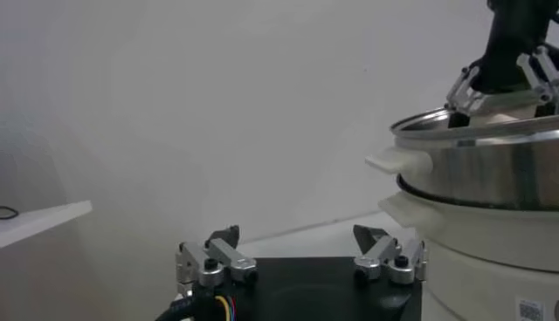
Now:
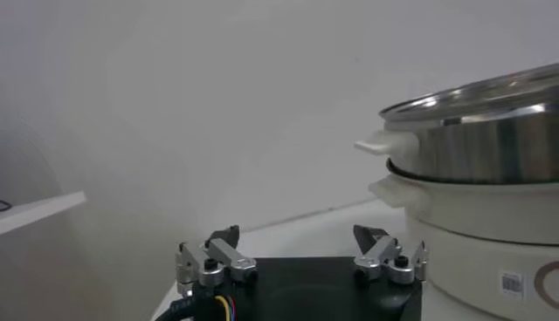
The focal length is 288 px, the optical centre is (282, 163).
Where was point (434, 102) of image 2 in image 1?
[446, 116]
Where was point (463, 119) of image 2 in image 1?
[477, 141]
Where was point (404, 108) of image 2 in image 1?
[416, 122]
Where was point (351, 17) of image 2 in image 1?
[360, 29]
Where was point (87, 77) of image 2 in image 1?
[97, 85]
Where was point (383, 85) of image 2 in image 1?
[392, 97]
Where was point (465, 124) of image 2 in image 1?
[480, 146]
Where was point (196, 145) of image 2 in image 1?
[203, 154]
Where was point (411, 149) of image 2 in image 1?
[424, 168]
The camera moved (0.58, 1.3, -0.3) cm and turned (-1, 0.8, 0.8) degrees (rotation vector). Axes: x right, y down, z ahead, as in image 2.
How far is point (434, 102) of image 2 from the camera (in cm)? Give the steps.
Same point in image 1: (446, 116)
Lens distortion: small
With the camera's turn undone = (446, 116) rotated by (1, -0.8, -0.8) degrees = (441, 109)
Disparity in x = 441 − 434 = 7 px, too small to triangulate
Depth by eye ≈ 44.4 cm
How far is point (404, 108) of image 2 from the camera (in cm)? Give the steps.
Same point in image 1: (416, 122)
Lens distortion: small
With the camera's turn undone = (416, 122) rotated by (1, -0.8, -0.8) degrees = (411, 115)
Disparity in x = 411 − 404 = 7 px, too small to triangulate
Depth by eye ≈ 42.1 cm
